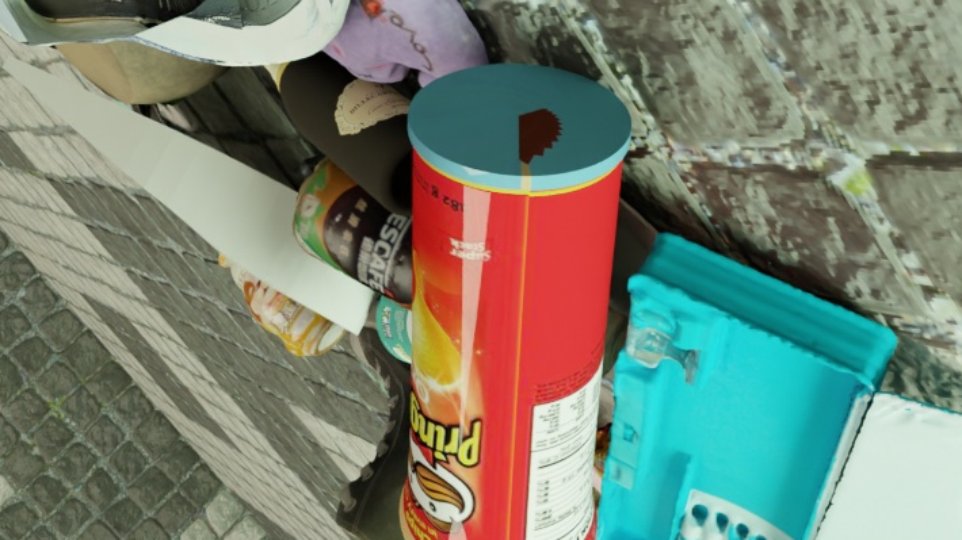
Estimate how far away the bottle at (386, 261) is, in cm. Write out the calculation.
Edge pixels: (303, 181), (640, 263)
True size: about 16.6 cm
Size in pixels = sqrt((640 - 303)^2 + (263 - 181)^2) = 347 px
Focal length: about 1240 px
Distance from the camera = focal length * true size / size in pixels = 1240 * 16.6 / 347 = 59.3 cm
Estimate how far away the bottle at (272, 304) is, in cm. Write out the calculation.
Edge pixels: (218, 260), (344, 336)
True size: about 11.2 cm
Size in pixels = sqrt((344 - 218)^2 + (336 - 260)^2) = 147 px
Distance from the camera = focal length * true size / size in pixels = 1240 * 11.2 / 147 = 94.5 cm
